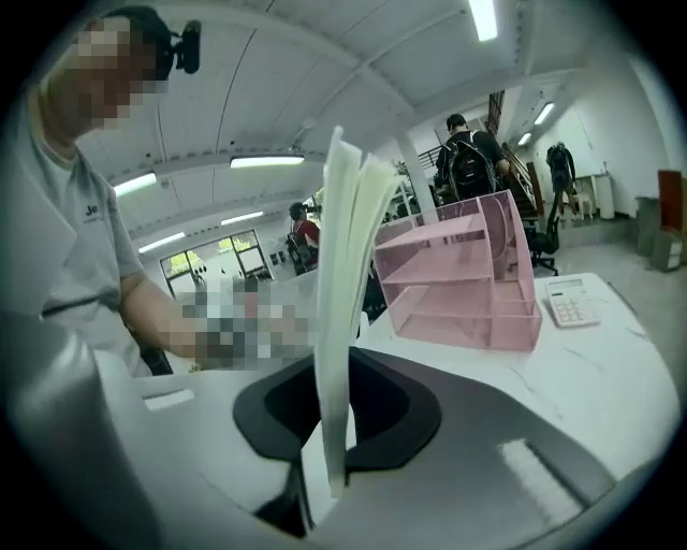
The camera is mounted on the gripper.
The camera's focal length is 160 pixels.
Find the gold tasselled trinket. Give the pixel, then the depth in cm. This image doesn't seem to have a gold tasselled trinket in it.
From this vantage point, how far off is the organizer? Maybe 25 centimeters.
